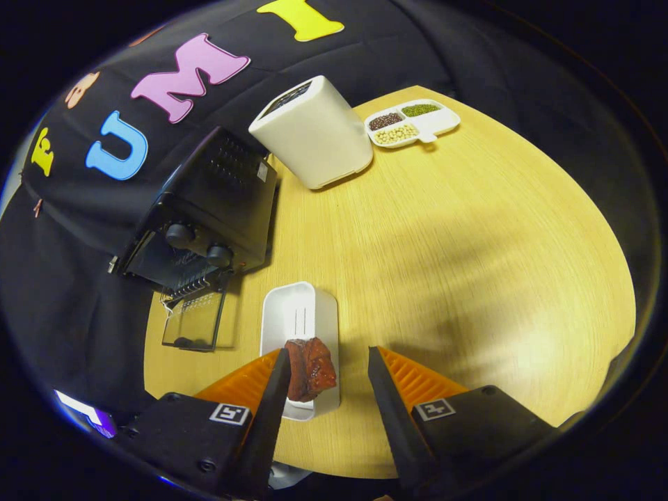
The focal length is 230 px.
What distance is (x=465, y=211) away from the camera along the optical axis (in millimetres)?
209

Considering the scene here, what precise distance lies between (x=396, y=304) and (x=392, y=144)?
26.5 centimetres

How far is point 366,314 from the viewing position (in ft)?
0.70

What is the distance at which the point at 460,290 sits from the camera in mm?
176

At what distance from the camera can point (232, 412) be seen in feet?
0.18

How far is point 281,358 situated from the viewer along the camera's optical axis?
12.4cm

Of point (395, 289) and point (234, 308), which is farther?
point (234, 308)

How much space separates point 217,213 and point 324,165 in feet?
0.54

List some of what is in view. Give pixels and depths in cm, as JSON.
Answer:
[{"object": "desk", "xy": [464, 265], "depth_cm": 18.4}, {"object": "white tray", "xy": [298, 312], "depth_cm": 23.7}]

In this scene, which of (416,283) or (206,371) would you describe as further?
(206,371)

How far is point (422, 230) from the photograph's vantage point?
0.23 m

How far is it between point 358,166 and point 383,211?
3.82 inches

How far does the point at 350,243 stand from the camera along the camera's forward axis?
0.27 m

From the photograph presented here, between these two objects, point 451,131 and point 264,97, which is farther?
point 264,97

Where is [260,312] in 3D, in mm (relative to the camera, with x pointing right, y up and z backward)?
(-102, -99, -295)

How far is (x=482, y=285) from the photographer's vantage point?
0.17 meters

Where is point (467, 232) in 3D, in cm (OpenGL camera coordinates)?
(13.2, 2.2, -19.8)

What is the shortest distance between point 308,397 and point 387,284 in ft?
0.46
